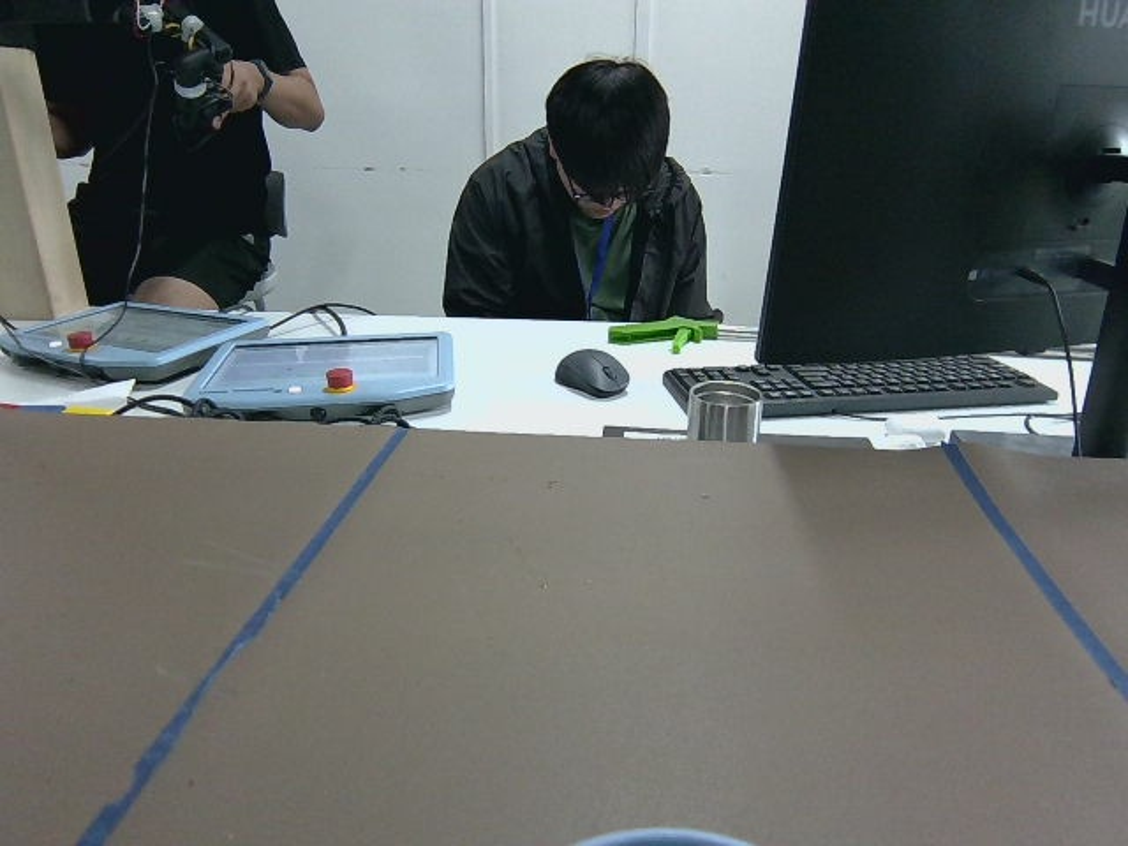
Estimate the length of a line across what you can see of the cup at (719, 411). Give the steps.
Physical span ≈ 5.7 cm
Edge pixels: (688, 411), (762, 411)
Span in pixels = 762 - 688 = 74 px
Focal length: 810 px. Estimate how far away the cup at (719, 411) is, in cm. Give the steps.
Distance from the camera = focal length × physical span / span in pixels = 810 × 5.7 / 74 = 62.4 cm
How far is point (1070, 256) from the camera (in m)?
0.676
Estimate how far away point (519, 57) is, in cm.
227.3
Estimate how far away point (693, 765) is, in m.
0.316
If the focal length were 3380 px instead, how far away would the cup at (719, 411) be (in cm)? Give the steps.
Distance from the camera = focal length × physical span / span in pixels = 3380 × 5.7 / 74 = 260.4 cm
